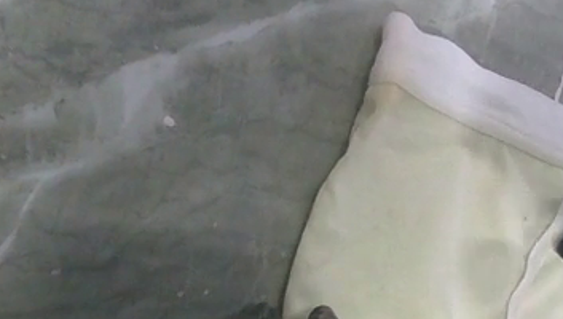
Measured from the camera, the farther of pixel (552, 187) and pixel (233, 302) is pixel (552, 187).
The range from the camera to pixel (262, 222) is 14.6 cm.
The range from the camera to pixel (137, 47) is 12.8 cm.
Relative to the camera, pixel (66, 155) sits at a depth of 12.4 cm.
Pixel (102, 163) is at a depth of 12.8 cm.
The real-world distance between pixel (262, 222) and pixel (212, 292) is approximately 1.8 cm.
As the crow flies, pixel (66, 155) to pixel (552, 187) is 13.3 cm.
